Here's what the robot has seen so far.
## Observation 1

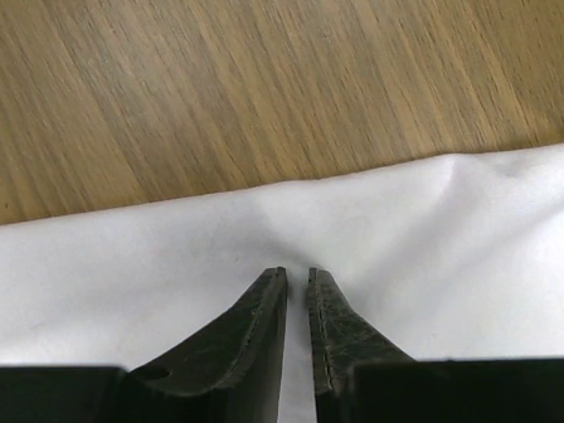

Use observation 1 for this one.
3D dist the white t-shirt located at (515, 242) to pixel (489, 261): 1 centimeter
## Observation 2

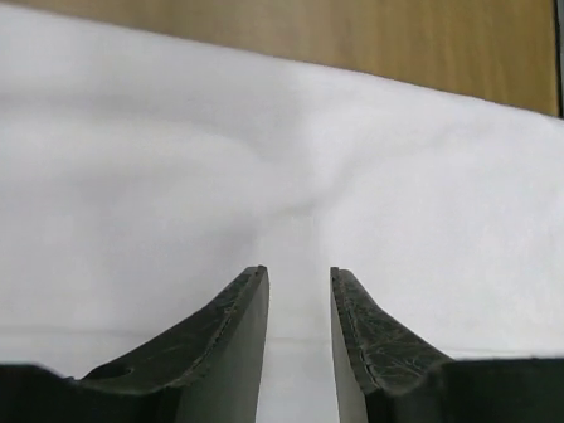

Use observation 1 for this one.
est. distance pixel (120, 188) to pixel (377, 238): 8 centimeters
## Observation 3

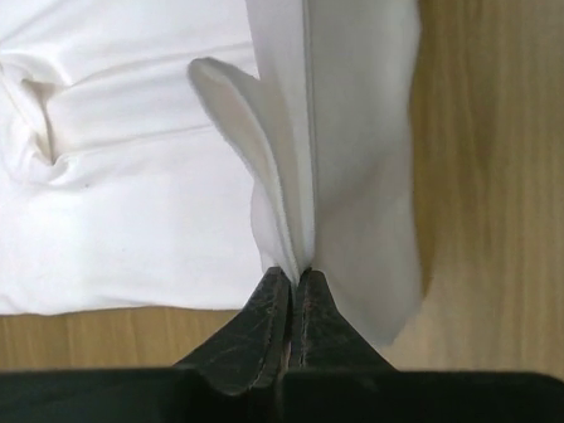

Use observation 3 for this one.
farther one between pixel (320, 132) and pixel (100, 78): Pixel (100, 78)
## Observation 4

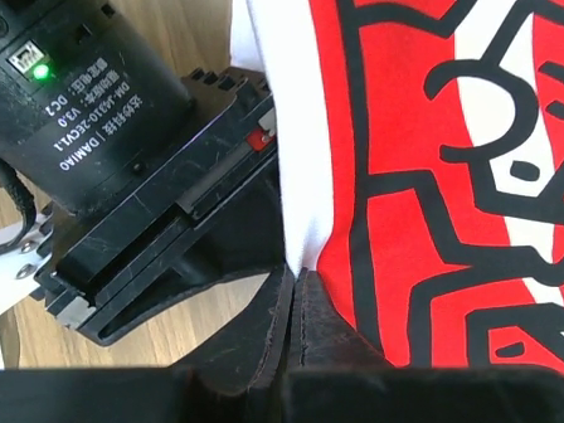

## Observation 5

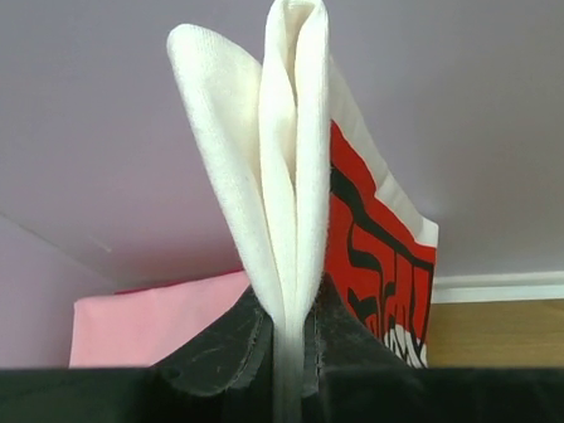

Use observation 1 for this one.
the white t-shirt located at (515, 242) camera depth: 15 centimeters
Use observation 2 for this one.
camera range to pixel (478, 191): 23 centimeters
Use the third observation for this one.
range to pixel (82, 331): 34 centimeters
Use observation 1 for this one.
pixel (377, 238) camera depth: 15 centimeters
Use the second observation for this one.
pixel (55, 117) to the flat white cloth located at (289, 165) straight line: 9 centimeters
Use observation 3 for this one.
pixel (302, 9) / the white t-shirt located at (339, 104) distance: 4 centimeters
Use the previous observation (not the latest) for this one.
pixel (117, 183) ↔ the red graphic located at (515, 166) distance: 15 centimeters
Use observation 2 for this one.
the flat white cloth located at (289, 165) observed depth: 20 centimeters
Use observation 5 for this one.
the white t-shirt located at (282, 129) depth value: 11 centimeters
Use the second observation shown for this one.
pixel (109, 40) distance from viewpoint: 19 centimeters
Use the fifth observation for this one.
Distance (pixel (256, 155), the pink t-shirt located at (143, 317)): 33 centimeters
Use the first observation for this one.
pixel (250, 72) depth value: 14 centimeters
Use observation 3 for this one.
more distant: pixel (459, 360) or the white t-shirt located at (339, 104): Pixel (459, 360)
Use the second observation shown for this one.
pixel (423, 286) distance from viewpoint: 22 centimeters
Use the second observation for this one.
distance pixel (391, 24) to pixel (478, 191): 9 centimeters
